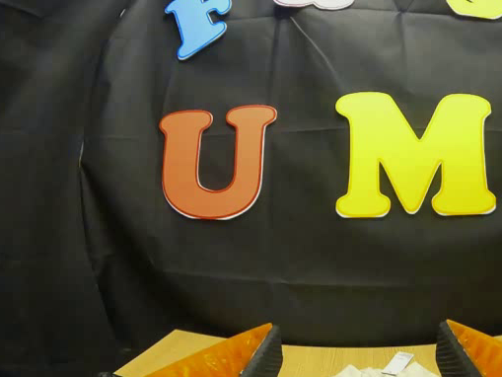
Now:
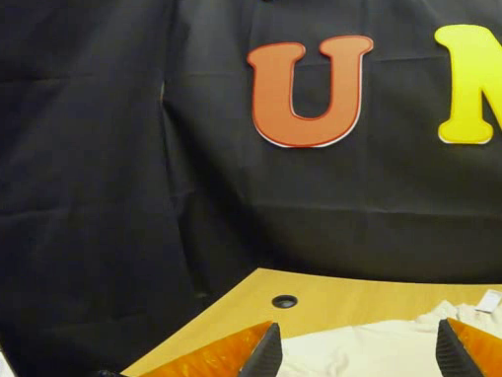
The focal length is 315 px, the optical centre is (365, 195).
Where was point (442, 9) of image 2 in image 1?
[346, 75]
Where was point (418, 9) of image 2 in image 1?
[323, 75]
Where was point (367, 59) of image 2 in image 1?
[270, 130]
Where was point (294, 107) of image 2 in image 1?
[200, 178]
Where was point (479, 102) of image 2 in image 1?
[377, 174]
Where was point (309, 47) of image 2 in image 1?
[216, 116]
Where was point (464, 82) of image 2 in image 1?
[362, 154]
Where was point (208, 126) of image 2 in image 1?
[122, 191]
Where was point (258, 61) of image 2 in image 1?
[169, 128]
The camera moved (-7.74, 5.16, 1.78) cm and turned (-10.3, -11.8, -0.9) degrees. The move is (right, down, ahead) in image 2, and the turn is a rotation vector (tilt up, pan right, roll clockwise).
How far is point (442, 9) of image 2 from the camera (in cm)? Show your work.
Match in image 1: (346, 75)
Lens distortion: too large to triangulate
Depth ≈ 57.9 cm
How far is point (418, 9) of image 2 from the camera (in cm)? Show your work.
Match in image 1: (323, 75)
Lens distortion: too large to triangulate
Depth ≈ 59.3 cm
